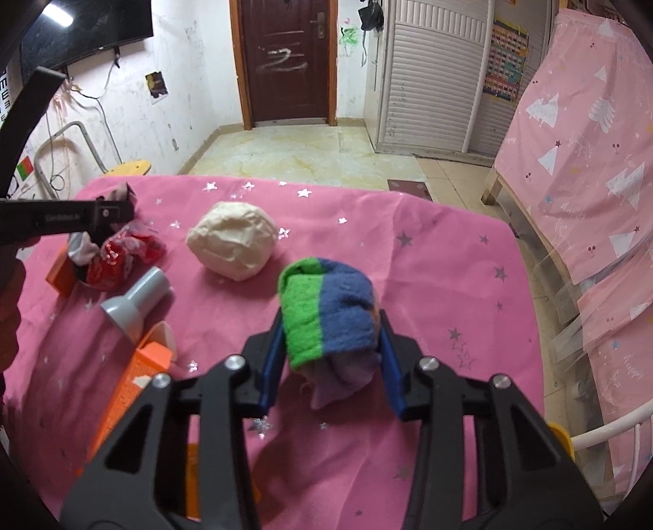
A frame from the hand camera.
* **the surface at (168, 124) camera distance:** 1.31 m
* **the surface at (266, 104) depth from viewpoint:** 2.03 m
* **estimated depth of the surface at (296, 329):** 0.09 m
